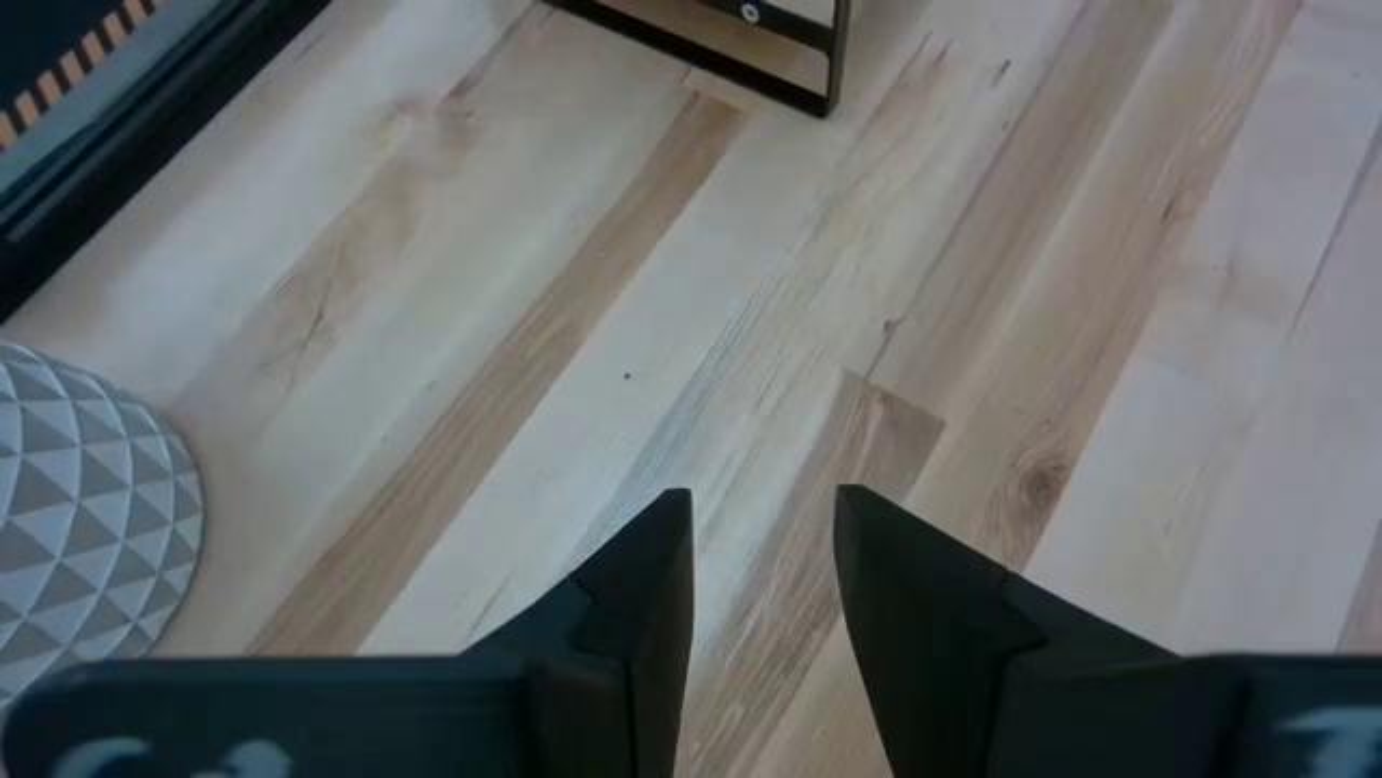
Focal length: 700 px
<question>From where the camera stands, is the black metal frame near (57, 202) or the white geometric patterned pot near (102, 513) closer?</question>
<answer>white geometric patterned pot</answer>
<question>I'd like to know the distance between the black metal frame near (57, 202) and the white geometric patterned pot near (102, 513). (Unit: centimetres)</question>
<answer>17.4</answer>
